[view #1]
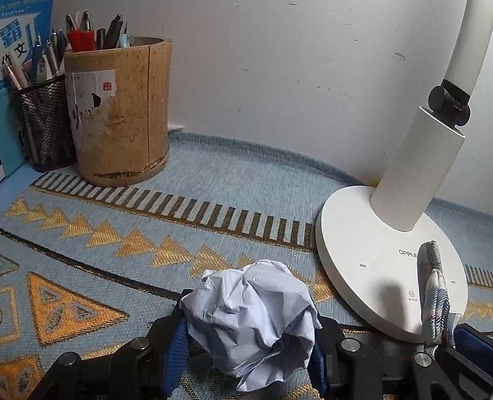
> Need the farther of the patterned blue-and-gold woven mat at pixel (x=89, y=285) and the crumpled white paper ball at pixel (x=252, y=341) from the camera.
It would be the patterned blue-and-gold woven mat.
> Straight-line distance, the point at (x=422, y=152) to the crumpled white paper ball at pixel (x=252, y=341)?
My estimate is 0.21 m.
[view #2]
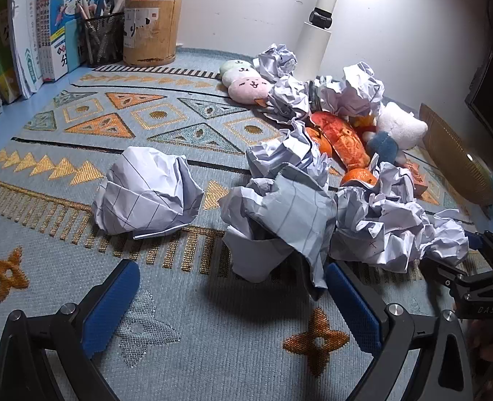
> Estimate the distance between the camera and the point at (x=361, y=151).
It's about 0.25 m away.
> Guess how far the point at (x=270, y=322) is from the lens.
I'd estimate 0.13 m.
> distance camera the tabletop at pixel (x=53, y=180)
0.15 m, roughly.
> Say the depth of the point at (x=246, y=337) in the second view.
I'd say 0.12 m.
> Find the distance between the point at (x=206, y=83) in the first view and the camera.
The camera is 0.27 m from the point at (x=206, y=83) in the first view.
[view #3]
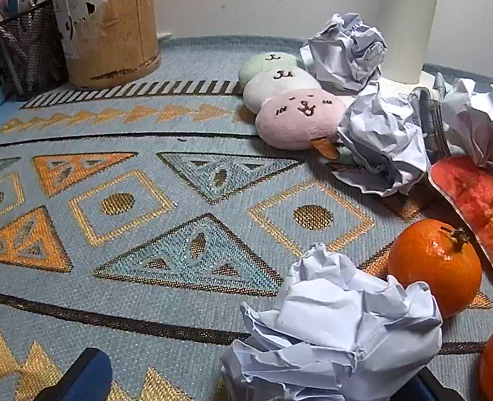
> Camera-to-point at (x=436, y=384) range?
The depth is 0.08 m.
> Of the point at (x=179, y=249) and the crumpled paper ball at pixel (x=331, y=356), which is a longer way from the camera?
That would be the point at (x=179, y=249).
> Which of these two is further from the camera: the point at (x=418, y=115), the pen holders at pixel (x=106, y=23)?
That would be the pen holders at pixel (x=106, y=23).
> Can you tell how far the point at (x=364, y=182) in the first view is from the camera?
0.30 m.
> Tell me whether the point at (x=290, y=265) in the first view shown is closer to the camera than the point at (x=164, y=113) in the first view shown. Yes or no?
yes
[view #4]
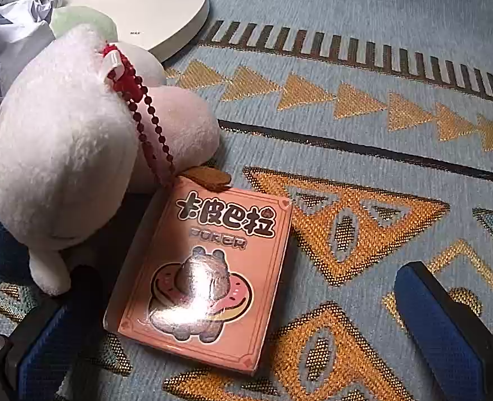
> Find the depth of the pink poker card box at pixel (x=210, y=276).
Roughly 0.10 m.
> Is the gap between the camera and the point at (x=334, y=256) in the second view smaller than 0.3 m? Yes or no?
yes
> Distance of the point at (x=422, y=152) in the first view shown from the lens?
Its depth is about 0.19 m.
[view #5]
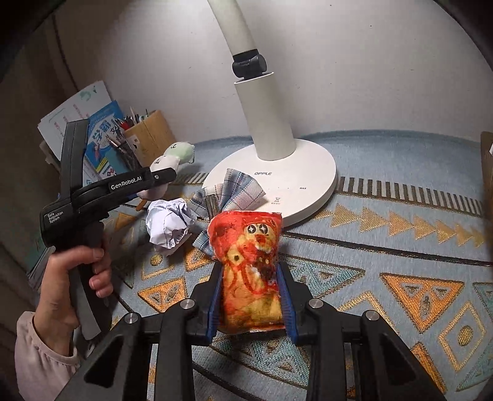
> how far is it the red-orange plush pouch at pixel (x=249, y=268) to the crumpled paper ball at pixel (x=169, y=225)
My estimate is 0.09 m.
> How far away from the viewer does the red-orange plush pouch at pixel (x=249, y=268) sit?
Approximately 0.11 m.
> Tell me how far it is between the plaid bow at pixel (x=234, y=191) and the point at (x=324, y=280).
About 0.10 m.
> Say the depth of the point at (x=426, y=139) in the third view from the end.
I'd estimate 0.17 m.
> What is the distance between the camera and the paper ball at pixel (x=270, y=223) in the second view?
It's 0.11 m away.
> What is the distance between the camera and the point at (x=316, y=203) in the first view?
Close to 0.26 m.
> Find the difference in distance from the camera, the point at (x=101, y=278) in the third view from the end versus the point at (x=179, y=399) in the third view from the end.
by 0.04 m
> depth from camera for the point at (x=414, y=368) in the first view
About 0.06 m.
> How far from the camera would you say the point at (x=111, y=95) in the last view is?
I'd say 0.34 m.
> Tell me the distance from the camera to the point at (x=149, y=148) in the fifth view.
Depth: 0.34 m.
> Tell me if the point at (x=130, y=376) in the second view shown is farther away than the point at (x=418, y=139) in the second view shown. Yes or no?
no
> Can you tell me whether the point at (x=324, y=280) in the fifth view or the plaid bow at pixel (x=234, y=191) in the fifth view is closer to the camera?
The nearer one is the point at (x=324, y=280) in the fifth view.
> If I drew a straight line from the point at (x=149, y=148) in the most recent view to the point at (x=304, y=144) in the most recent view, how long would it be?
They're about 0.30 m apart.
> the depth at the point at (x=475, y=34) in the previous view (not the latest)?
Close to 0.18 m.
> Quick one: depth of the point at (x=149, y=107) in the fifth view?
Its depth is about 0.34 m.
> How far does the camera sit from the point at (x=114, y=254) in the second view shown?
About 0.13 m from the camera.
